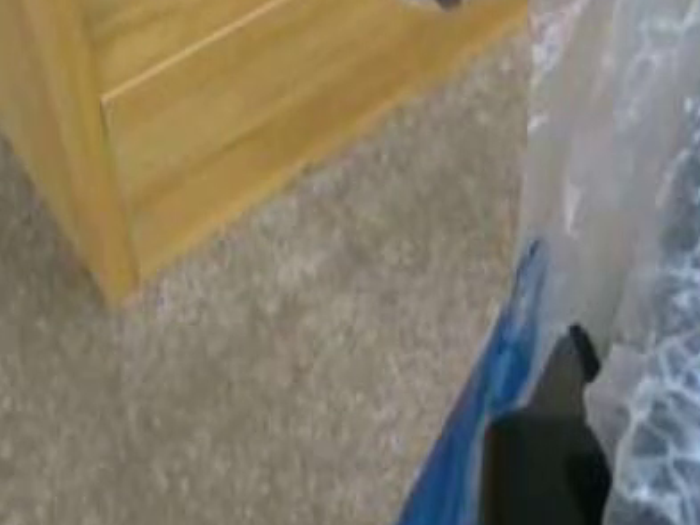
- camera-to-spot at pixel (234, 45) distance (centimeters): 39.4
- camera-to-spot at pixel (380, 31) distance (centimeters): 45.2
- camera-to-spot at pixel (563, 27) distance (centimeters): 17.8
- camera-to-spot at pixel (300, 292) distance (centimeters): 43.9
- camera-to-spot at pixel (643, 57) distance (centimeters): 14.9
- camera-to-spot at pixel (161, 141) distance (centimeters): 39.9
